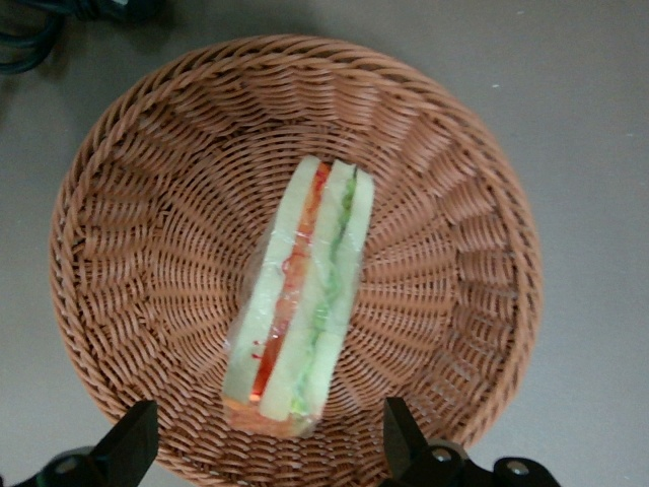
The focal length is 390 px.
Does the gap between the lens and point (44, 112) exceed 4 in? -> yes
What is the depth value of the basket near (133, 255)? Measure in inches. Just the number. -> 10
